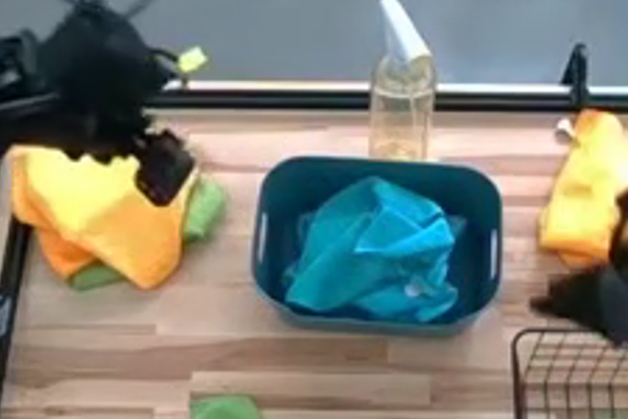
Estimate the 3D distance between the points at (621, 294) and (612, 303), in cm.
0.9
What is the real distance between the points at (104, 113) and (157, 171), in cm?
6.9
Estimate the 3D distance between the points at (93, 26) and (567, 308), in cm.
43.3
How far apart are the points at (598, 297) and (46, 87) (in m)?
0.450
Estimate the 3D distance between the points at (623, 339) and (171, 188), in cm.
40.9
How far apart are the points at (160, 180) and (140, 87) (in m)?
0.083
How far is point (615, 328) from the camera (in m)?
0.643
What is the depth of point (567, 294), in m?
0.705
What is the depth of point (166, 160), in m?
0.797
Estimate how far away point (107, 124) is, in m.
0.787
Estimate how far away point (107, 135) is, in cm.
79.2
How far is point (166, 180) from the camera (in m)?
0.796
